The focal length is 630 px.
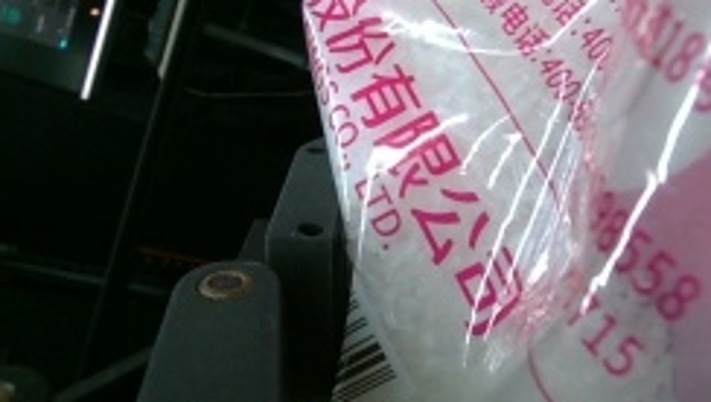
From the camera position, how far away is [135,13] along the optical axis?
1700mm

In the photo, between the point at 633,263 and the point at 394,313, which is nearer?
the point at 633,263

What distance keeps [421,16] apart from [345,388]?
2.11 inches

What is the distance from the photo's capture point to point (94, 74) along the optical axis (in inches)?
66.55

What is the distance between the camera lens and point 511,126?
8.4 cm

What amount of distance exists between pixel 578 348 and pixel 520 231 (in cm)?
1.9

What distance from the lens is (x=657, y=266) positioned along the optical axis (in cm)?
5.8

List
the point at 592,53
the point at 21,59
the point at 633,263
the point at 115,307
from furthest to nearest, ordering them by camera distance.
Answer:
the point at 21,59 → the point at 115,307 → the point at 592,53 → the point at 633,263

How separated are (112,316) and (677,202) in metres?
1.512

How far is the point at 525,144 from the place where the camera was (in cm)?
8.2

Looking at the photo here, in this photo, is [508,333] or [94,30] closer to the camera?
[508,333]

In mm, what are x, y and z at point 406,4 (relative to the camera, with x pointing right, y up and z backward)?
(8, 29, -93)

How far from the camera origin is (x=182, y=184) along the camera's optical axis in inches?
68.96

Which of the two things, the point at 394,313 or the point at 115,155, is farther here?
the point at 115,155

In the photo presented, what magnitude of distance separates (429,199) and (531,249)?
0.015m

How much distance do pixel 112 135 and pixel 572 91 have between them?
5.907ft

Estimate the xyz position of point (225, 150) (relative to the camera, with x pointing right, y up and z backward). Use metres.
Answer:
(-0.345, 0.138, -1.739)

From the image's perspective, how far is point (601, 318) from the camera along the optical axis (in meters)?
0.062

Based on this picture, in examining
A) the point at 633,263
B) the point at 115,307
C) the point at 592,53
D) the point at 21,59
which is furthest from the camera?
the point at 21,59

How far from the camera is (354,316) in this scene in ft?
0.280

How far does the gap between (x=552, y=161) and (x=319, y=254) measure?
0.033 metres

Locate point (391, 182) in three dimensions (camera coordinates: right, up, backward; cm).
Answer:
(0.5, 0.3, -8.6)

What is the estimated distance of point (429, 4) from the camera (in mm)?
92
